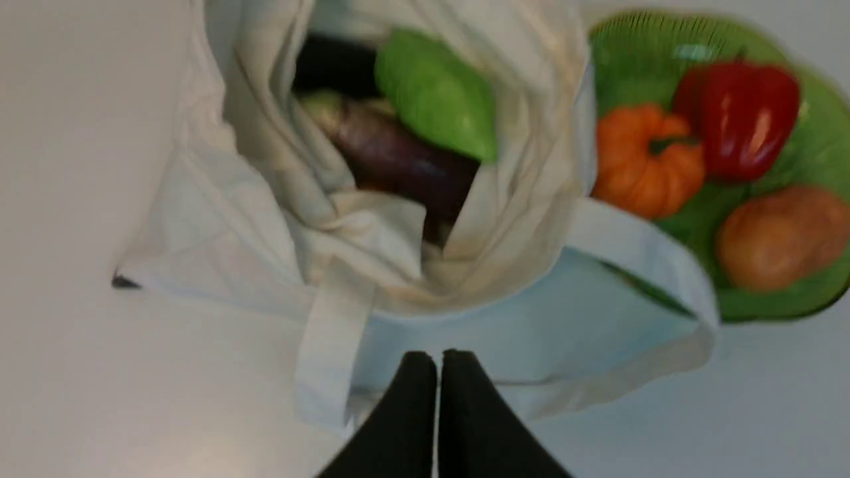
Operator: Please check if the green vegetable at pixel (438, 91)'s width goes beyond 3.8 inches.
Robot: No
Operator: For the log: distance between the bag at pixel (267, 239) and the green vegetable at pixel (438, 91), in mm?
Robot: Somewhere around 115 millimeters.
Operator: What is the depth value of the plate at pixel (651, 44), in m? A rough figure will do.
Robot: 0.46 meters.
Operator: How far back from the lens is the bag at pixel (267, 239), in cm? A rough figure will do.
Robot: The depth is 25 centimeters.
